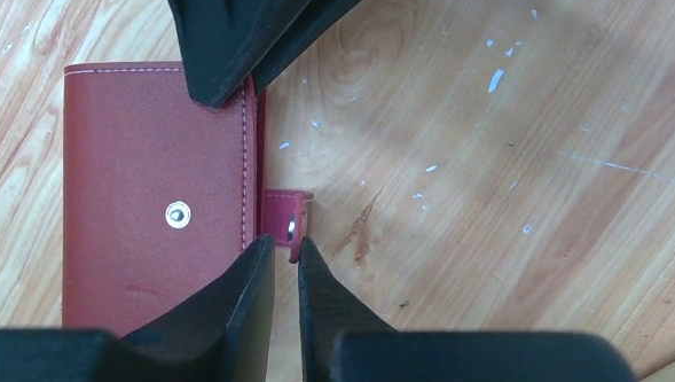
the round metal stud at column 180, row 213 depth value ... 16 centimetres
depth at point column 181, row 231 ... 16 centimetres
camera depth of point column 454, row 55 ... 18 centimetres
